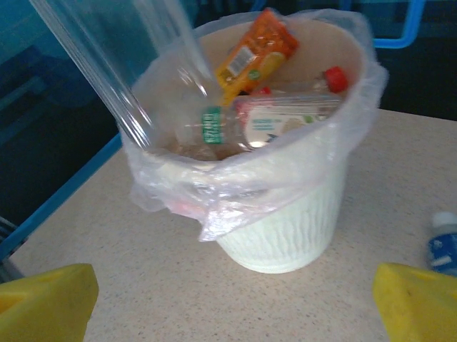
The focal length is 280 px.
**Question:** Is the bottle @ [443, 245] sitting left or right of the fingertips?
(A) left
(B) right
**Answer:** B

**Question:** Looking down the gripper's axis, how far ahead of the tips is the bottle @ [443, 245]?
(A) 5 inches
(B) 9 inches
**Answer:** B

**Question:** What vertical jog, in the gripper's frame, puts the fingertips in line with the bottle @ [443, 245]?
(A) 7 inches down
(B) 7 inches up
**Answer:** A

